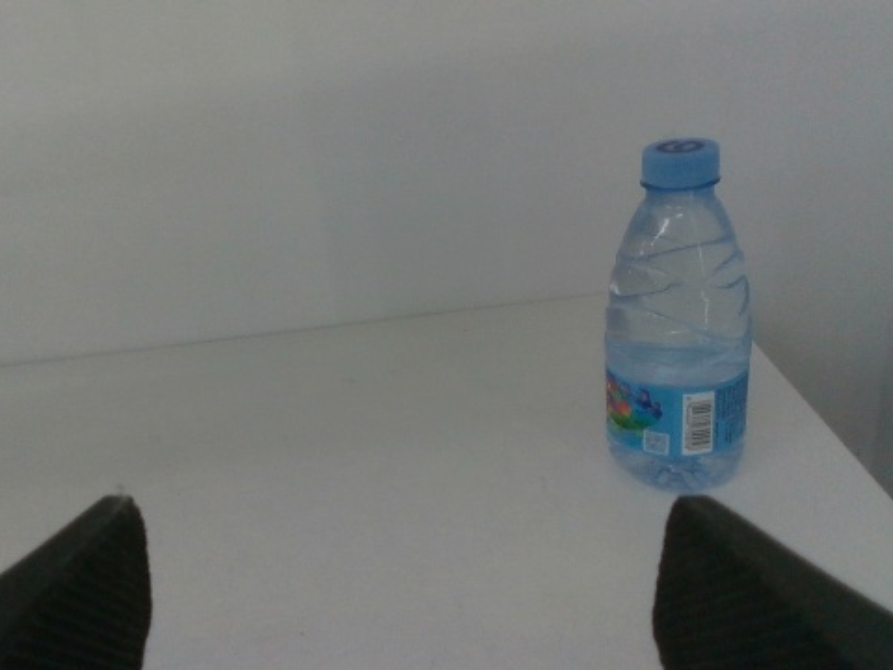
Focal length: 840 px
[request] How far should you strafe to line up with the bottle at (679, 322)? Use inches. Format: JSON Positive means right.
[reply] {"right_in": 5.3}
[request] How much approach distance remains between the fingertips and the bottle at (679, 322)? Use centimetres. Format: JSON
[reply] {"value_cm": 25.5}
